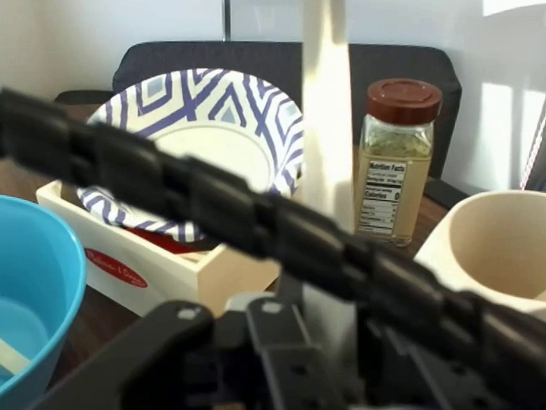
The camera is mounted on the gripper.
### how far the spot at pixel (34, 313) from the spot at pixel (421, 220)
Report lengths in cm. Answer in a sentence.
In the real scene, the spot at pixel (34, 313) and the spot at pixel (421, 220) are separated by 28.4 cm, point to point.

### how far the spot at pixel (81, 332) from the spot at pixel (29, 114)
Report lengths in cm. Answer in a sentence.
In the real scene, the spot at pixel (81, 332) and the spot at pixel (29, 114) are separated by 28.2 cm, point to point.

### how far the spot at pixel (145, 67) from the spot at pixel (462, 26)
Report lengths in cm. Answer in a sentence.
In the real scene, the spot at pixel (145, 67) and the spot at pixel (462, 26) are separated by 86.9 cm, point to point.

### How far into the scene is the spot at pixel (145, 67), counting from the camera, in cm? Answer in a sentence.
In this image, the depth of the spot at pixel (145, 67) is roughly 152.4 cm.

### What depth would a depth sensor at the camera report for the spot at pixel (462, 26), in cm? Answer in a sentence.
The photo places the spot at pixel (462, 26) at a depth of 160.8 cm.

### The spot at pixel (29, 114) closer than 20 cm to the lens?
Yes

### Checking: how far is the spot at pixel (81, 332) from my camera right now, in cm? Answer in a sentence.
The z-distance from the camera to the spot at pixel (81, 332) is 33.1 cm.

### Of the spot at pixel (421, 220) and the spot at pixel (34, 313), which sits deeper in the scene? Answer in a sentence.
Of the two, the spot at pixel (421, 220) and the spot at pixel (34, 313), the farther is the spot at pixel (421, 220).

